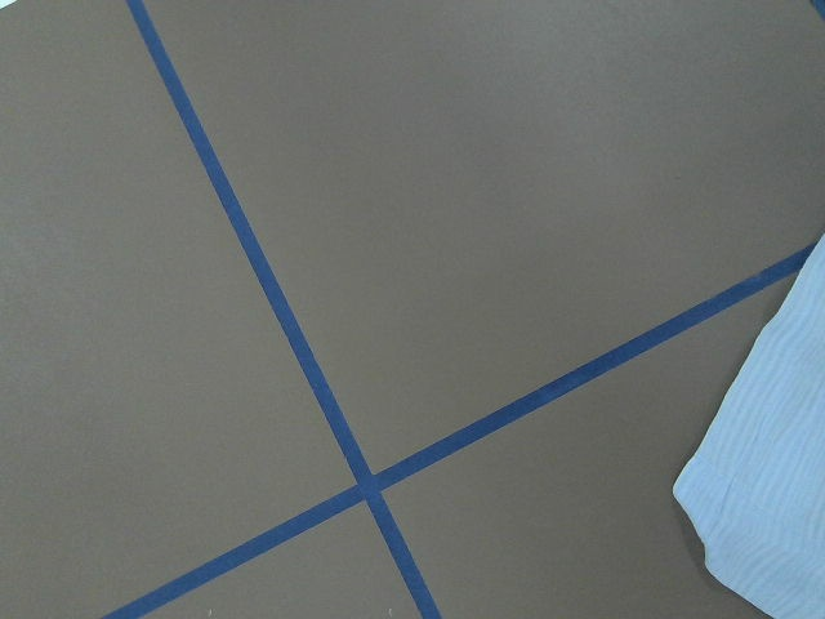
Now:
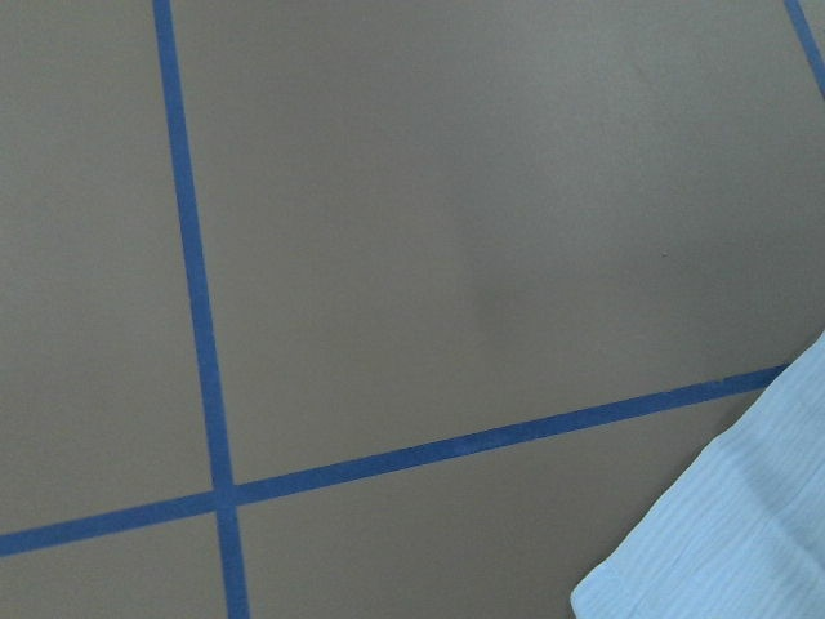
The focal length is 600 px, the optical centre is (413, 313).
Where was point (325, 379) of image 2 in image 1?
[418, 371]
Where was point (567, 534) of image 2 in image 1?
[656, 442]
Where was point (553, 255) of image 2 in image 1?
[581, 208]
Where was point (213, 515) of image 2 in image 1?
[364, 503]
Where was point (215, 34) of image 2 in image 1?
[234, 102]
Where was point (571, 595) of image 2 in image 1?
[673, 489]
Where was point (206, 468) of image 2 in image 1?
[347, 468]
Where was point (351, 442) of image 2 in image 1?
[455, 416]
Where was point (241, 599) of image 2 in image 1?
[406, 561]
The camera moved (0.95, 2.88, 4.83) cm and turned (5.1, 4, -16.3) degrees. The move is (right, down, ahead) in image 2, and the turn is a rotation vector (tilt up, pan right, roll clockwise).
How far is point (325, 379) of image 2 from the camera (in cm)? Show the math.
In image 1: (418, 371)
Lens distortion: small
With the camera's turn undone = (418, 371) rotated by (-5.1, -4, 16.3) degrees = (352, 418)
Disparity in y = 418 − 379 = 39 px
Pixels from centre = 418 − 313 = 105 px
Depth = (focal length × move down − pixels from centre × move ahead) / disparity = (600 × 2.88 − 105 × 4.83) / 39 = (1728 − 507.15) / 39 = 1220.85 / 39 = 31.3 cm
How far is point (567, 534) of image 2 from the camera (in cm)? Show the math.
In image 1: (656, 442)
Lens distortion: small
With the camera's turn undone = (656, 442) rotated by (-5.1, -4, 16.3) degrees = (562, 553)
Disparity in y = 553 − 534 = 19 px
Pixels from centre = 553 − 313 = 240 px
Depth = (focal length × move down − pixels from centre × move ahead) / disparity = (600 × 2.88 − 240 × 4.83) / 19 = (1728 − 1159.2) / 19 = 568.8 / 19 = 29.9 cm
